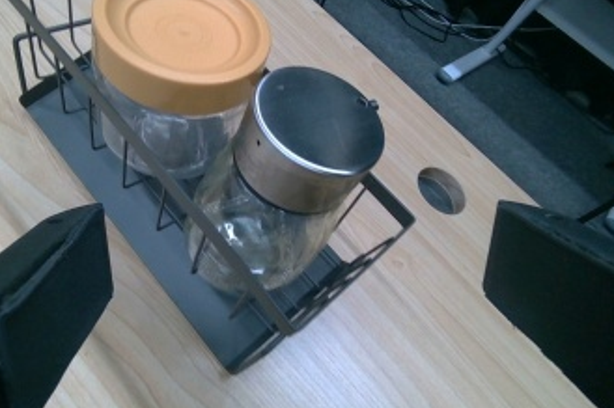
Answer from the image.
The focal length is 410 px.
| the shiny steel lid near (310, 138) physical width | 4.5 cm |
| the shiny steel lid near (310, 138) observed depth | 13.7 cm |
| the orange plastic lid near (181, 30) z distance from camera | 18.3 cm |
